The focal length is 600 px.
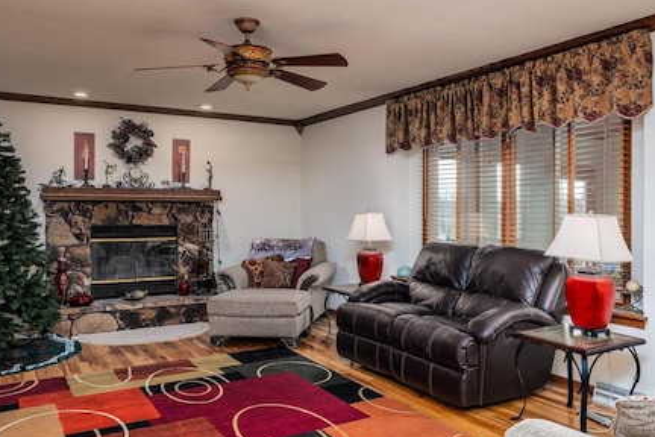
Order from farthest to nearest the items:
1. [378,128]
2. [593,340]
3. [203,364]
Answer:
[378,128] → [203,364] → [593,340]

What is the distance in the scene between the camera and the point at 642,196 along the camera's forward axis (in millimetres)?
3771

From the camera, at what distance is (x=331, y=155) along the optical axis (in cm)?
713

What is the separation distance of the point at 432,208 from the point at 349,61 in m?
1.74

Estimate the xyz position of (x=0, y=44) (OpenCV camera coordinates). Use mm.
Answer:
(-2312, -1232, 4289)

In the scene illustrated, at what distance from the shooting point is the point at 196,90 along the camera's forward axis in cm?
585

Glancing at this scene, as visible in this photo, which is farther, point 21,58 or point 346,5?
point 21,58

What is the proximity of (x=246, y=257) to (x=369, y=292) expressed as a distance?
289cm

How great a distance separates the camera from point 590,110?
12.7ft

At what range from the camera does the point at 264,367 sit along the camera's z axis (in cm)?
476

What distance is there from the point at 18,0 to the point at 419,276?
341 cm

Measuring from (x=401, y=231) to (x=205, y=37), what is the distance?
286 centimetres

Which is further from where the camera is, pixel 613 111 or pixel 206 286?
pixel 206 286

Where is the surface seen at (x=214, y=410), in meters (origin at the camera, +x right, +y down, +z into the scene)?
(-0.70, 1.20, 3.77)

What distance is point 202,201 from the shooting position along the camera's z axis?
7126 mm

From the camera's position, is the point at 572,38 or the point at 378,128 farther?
the point at 378,128

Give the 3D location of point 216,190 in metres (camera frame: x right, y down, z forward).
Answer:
(-1.33, -0.34, 7.17)

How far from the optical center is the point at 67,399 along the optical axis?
159 inches

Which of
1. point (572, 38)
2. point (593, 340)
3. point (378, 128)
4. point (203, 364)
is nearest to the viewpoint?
point (593, 340)

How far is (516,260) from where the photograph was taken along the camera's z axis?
416 cm

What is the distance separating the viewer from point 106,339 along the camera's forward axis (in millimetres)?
5919

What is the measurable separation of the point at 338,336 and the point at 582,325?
2.11 metres

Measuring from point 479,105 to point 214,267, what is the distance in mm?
3864
